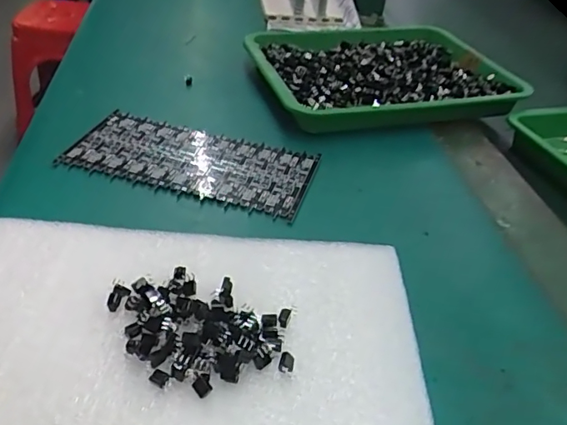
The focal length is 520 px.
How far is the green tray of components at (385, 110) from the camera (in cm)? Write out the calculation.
Opposite edges: (272, 92), (531, 85)
Physical span ≈ 23.5 cm
Apparent span = sqrt((531 - 272)^2 + (92 - 85)^2) = 259 px
Distance = focal length * physical span / apparent span = 520 * 23.5 / 259 = 47.2 cm
